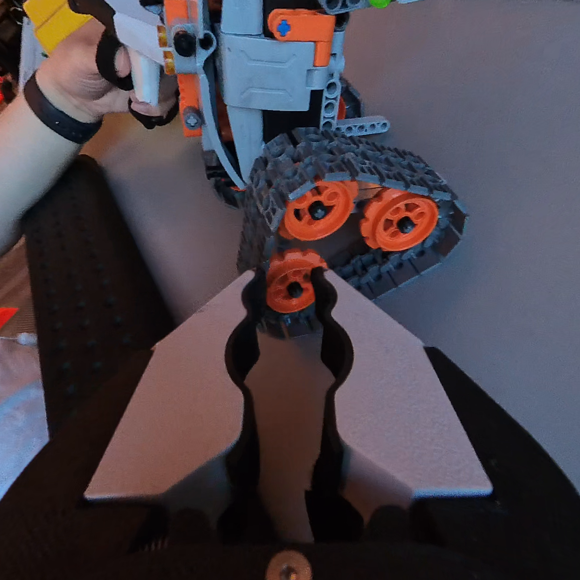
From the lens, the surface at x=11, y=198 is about 392 mm away.
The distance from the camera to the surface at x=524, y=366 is 153 mm.
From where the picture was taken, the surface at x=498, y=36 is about 254 mm away.
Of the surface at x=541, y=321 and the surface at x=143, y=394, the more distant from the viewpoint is the surface at x=541, y=321.
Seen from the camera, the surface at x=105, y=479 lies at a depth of 65 mm.
